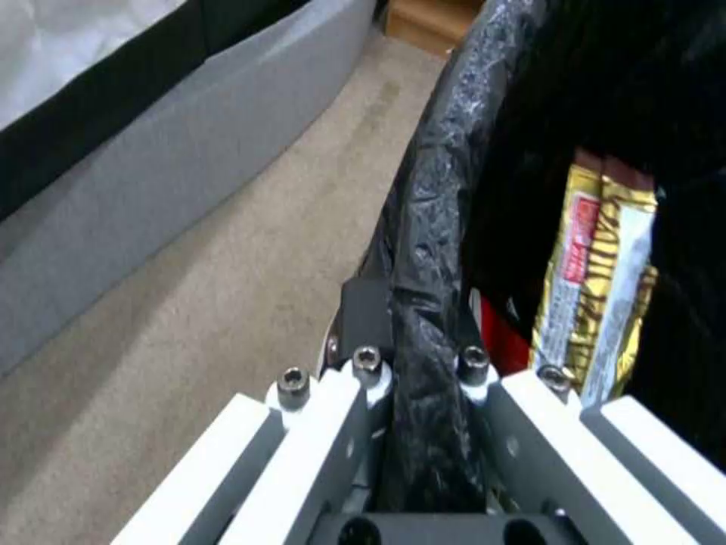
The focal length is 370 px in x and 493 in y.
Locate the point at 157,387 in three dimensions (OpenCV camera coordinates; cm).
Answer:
(-27.5, 11.7, 49.1)

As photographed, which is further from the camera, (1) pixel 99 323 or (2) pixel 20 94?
(1) pixel 99 323

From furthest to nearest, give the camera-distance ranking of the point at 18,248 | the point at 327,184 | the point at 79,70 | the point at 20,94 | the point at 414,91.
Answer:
the point at 414,91 → the point at 327,184 → the point at 18,248 → the point at 79,70 → the point at 20,94

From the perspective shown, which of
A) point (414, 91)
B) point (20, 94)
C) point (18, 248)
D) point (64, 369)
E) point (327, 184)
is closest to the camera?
point (20, 94)

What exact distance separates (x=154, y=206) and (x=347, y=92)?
0.53 metres

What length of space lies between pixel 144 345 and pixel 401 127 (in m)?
0.64

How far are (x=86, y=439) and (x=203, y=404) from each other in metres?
0.14

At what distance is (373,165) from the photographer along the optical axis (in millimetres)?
801

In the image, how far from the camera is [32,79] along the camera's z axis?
311mm

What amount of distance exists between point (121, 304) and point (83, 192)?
0.15 m

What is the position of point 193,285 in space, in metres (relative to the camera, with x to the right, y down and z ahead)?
(-0.265, 0.018, 0.579)

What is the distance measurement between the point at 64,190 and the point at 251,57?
315 millimetres

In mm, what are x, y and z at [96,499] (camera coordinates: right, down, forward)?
(-305, 197, 418)

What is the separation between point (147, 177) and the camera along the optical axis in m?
0.52

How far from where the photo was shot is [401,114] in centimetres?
91.8

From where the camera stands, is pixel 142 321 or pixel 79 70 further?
pixel 142 321

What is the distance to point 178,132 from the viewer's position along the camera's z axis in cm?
53.3

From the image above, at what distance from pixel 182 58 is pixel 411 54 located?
740 mm

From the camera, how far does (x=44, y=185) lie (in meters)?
0.39

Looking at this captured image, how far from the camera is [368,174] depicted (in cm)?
78.4

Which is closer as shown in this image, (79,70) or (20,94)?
(20,94)

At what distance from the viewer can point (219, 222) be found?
2.135ft

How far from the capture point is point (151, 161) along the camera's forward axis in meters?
0.51
